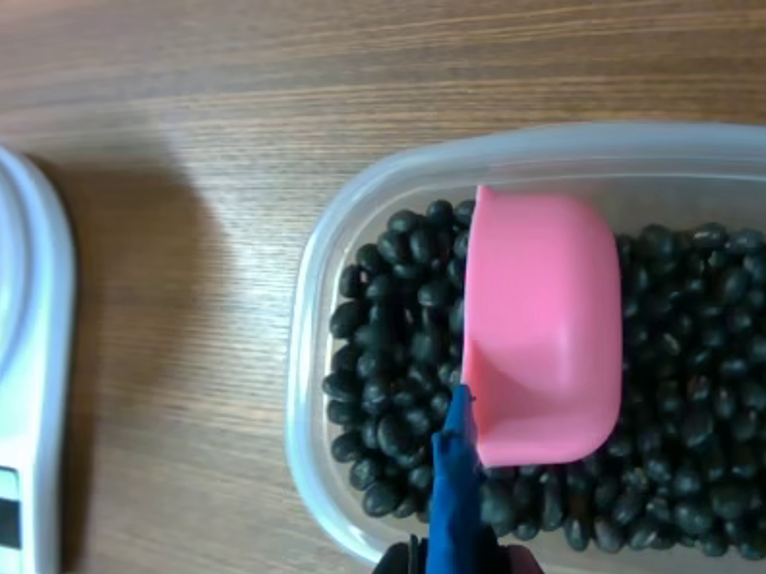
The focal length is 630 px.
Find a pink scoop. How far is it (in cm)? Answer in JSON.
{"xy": [542, 306], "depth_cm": 14.0}
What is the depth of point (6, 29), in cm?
34.0
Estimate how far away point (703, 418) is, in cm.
17.6
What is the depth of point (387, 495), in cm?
17.2
